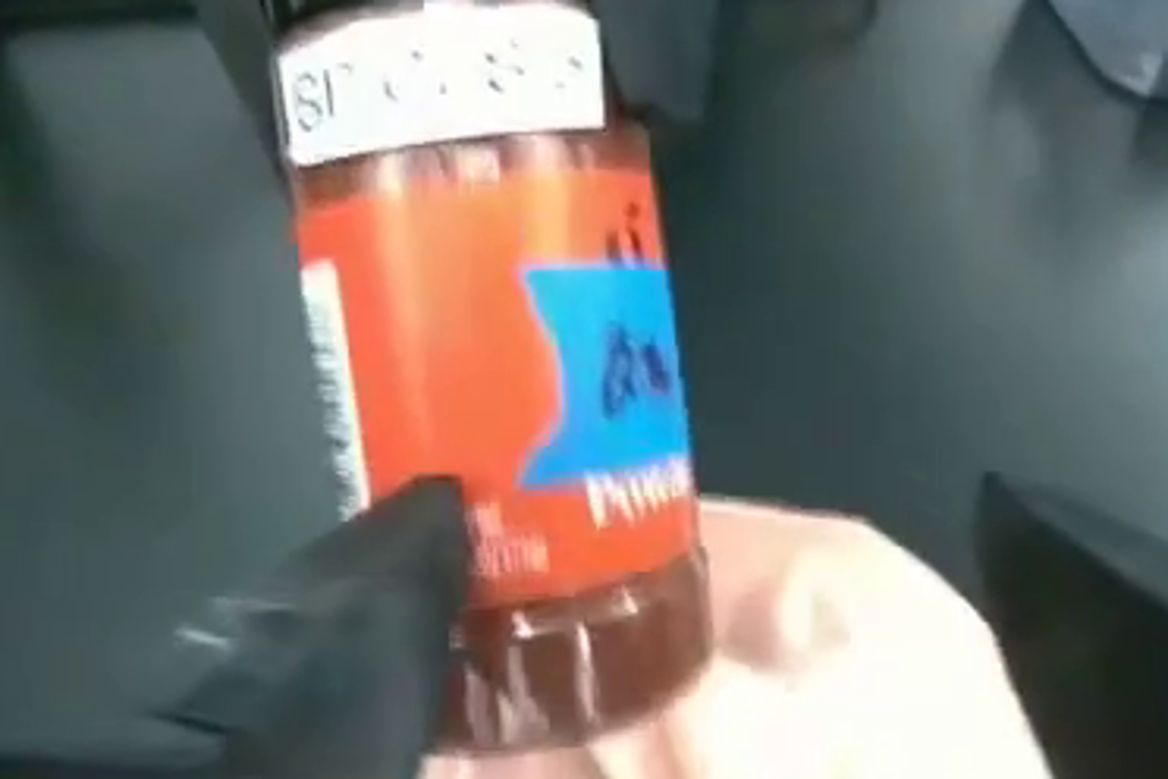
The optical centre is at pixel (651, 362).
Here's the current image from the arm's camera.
Q1. Report x, y, z in centimetres for the white tag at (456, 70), relative to the camera, with axes x right, y down, z forward.
A1. [-2.0, -2.9, 10.8]

